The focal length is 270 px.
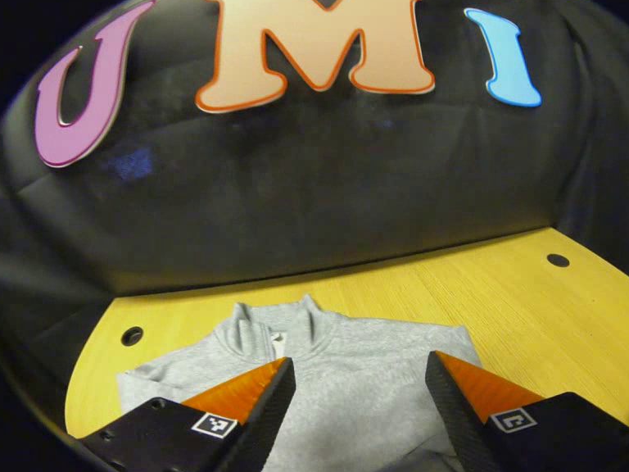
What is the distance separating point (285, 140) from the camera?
1.129ft

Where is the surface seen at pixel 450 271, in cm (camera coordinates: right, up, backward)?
(23.5, -7.0, -40.9)

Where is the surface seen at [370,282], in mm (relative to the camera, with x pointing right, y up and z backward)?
(92, -87, -420)

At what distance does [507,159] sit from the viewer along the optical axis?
385 mm

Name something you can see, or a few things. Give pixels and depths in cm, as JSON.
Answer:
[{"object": "grey zip-collar sweatshirt", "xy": [357, 392], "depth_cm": 21.7}, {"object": "black cloth wall", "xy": [324, 188], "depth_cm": 38.4}, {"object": "yellow wooden table", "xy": [570, 319], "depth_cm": 23.6}]

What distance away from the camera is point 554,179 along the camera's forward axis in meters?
0.404

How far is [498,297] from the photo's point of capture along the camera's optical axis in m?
0.324

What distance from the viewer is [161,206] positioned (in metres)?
0.363

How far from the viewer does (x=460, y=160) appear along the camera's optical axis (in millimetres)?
378

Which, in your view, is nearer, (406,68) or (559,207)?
(406,68)

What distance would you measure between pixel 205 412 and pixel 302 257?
0.376 m

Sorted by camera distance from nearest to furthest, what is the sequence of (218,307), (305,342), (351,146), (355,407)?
(355,407), (305,342), (351,146), (218,307)

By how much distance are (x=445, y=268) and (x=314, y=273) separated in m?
0.237

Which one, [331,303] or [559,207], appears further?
[559,207]

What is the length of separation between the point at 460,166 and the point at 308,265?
32.9 centimetres

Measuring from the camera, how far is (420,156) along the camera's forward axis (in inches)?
14.45

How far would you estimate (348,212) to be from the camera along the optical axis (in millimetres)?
403

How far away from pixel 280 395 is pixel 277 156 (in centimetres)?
33.0
